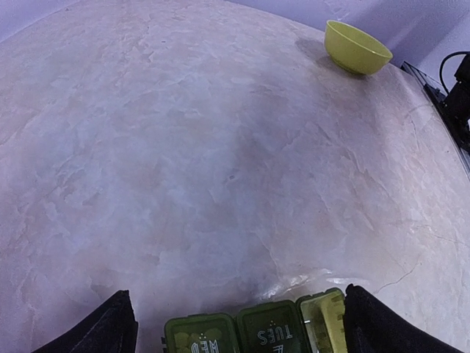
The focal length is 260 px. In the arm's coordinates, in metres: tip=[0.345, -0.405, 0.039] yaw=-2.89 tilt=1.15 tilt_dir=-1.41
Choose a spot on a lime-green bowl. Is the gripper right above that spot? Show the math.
Lime-green bowl: pixel (355, 51)
Going straight down, the gripper lands at: (236, 308)
Gap right in the image: about 0.163 m
Gap up in the image: about 0.295 m
Image right, in the arm's axes = (cos(yaw), sin(yaw)) = (cos(-2.89), sin(-2.89)) = (-0.969, -0.249)
Image up, in the arm's axes = (-sin(yaw), cos(yaw)) = (0.249, -0.969)
Move = gap right * image right + gap up * image up = 0.163 * (-0.969, -0.249) + 0.295 * (0.249, -0.969) = (-0.084, -0.326) m
New position = tip + move = (0.345, -0.405) + (-0.084, -0.326) = (0.261, -0.731) m
Length of the move = sqrt((-0.084)^2 + (-0.326)^2) = 0.337 m
Lined up (within 0.02 m)? 0.337 >= 0.02, so no
